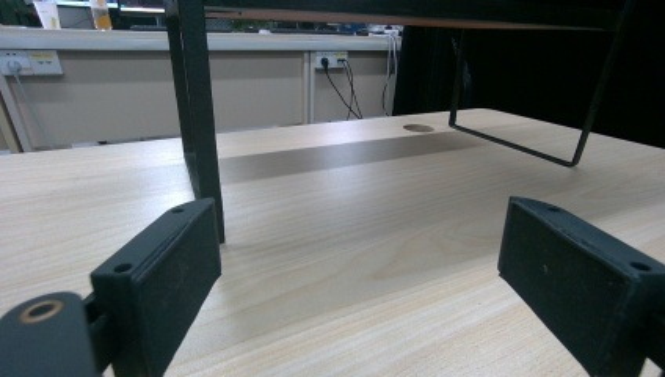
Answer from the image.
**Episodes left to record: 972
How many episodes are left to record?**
972 episodes

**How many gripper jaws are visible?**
There are two gripper jaws visible.

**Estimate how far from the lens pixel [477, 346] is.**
13.3 centimetres

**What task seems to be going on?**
The open, empty gripper seems to be positioned at a raised stand on a desk, but the exact task isn't clear.

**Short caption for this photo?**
Open gripper facing a black-legged stand on a desk

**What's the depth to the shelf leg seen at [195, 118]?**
15.8 centimetres

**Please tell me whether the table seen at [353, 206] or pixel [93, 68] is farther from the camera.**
Pixel [93, 68]

